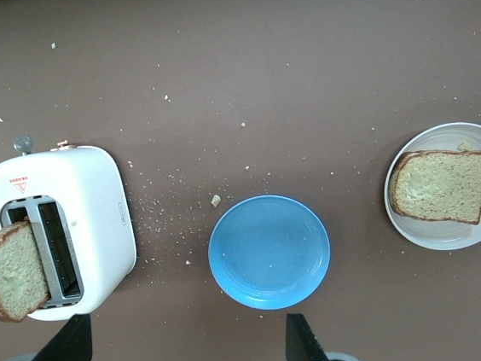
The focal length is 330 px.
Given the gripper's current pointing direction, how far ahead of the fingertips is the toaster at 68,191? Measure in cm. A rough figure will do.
About 24 cm, forward only.
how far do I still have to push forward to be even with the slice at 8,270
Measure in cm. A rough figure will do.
About 21 cm.
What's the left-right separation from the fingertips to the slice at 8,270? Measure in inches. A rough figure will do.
I'd say 9 in left.
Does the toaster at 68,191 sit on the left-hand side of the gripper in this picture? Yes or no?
yes
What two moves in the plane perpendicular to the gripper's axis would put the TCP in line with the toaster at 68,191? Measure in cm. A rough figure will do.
Move 16 cm left and 5 cm up.
